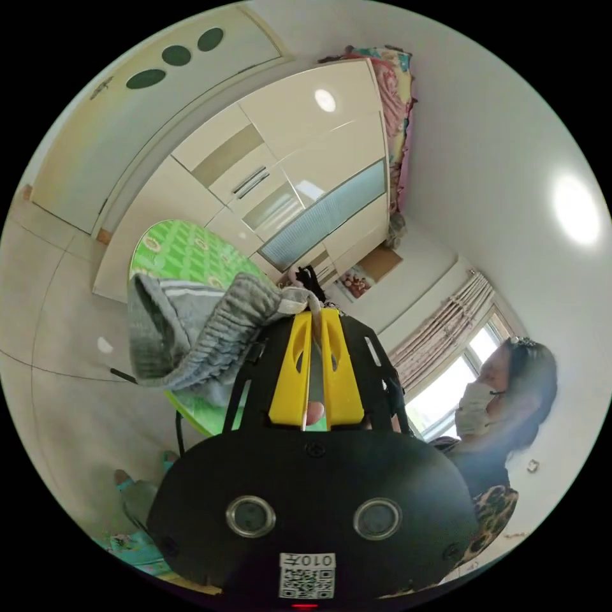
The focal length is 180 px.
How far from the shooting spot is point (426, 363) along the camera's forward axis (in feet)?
7.20

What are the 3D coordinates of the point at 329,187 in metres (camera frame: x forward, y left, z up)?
(1.379, -0.197, 1.131)

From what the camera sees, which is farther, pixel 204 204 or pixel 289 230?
pixel 289 230

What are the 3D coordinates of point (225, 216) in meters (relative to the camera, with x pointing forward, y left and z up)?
(1.069, 0.578, 0.671)

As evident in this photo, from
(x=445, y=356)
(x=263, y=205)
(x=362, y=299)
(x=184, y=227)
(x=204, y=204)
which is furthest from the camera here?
(x=362, y=299)

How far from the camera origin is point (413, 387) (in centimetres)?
223.6

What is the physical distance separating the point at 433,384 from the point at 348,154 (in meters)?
3.42

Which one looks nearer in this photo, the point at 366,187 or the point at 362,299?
the point at 366,187

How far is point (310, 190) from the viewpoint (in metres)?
1.31

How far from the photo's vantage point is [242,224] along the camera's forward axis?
121.7cm

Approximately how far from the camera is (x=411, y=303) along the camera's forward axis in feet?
8.60

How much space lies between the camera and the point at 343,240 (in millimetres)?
2159

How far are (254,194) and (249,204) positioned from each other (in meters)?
0.08

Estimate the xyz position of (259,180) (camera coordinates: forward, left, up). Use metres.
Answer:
(0.997, 0.333, 0.901)

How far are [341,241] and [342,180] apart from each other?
854 mm

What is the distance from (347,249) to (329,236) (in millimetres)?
530

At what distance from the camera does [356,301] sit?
299.9 cm

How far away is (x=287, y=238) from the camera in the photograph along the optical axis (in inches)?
63.49

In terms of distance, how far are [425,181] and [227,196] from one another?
261.0 cm

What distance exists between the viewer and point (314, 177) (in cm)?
121.6

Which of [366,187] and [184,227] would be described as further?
[366,187]

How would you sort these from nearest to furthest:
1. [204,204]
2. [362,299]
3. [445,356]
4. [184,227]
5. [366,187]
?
1. [184,227]
2. [204,204]
3. [366,187]
4. [445,356]
5. [362,299]

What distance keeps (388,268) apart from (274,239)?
2153mm
